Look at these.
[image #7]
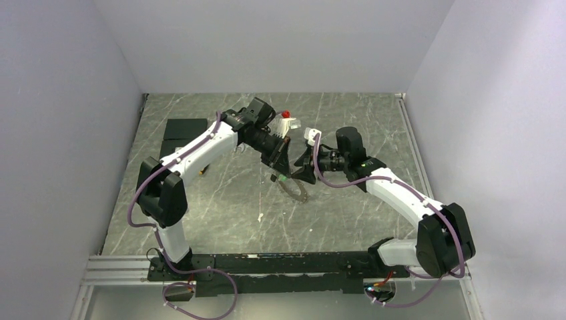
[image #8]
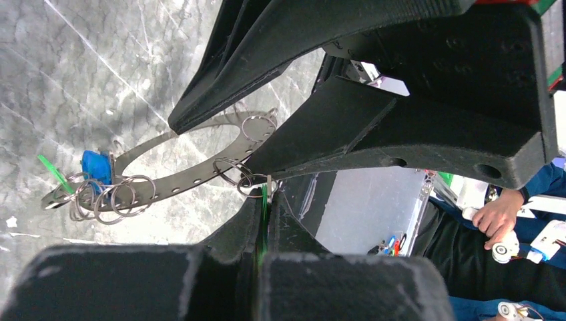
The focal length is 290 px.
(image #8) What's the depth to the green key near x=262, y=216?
Approximately 104 millimetres.
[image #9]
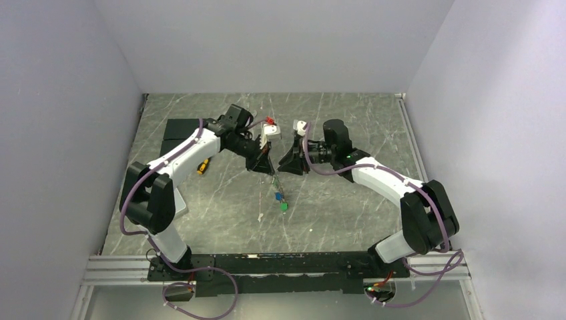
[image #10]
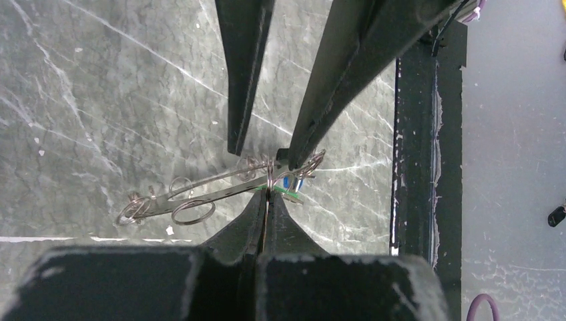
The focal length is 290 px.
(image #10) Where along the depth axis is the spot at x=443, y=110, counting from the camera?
I'd estimate 397 millimetres.
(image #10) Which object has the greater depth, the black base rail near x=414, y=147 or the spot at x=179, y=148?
The black base rail near x=414, y=147 is farther.
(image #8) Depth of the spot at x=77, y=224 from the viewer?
250 millimetres.
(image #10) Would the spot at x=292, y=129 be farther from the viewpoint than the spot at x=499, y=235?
No
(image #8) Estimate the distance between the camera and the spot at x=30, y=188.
Around 224 millimetres.
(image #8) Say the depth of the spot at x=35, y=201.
Roughly 228 millimetres from the viewpoint.
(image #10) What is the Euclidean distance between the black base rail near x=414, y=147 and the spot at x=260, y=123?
approx 211 millimetres
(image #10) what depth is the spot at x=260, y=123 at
About 304 millimetres from the camera.
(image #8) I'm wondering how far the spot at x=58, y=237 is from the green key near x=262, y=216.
Close to 234 millimetres.
